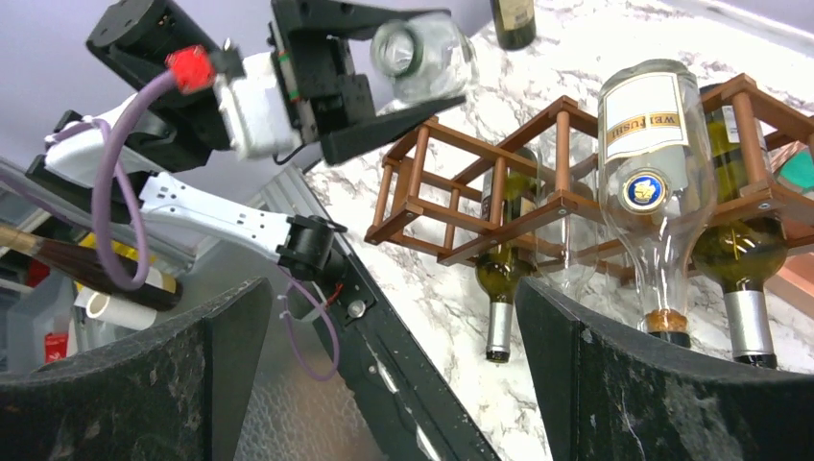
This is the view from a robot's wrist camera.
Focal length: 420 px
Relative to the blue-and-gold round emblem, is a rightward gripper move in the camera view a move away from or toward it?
toward
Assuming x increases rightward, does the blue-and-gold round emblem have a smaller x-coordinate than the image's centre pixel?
no
